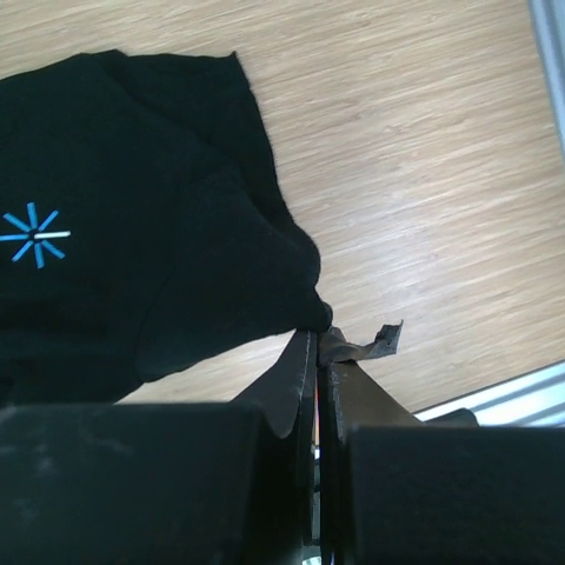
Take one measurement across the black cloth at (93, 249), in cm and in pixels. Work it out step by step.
Actual size ≈ 26.5 cm
Edge pixels: (30, 72), (141, 382)
Size in pixels = √((141 − 30)² + (382 − 72)²) = 329 px
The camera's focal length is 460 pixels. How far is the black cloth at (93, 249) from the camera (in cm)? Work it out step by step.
Depth = focal length × actual size / size in pixels = 460 × 26.5 / 329 = 37.1 cm
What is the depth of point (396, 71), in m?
0.396
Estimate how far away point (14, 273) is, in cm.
37.5
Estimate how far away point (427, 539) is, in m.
0.029
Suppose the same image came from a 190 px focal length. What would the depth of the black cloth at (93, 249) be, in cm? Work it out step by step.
Depth = focal length × actual size / size in pixels = 190 × 26.5 / 329 = 15.3 cm
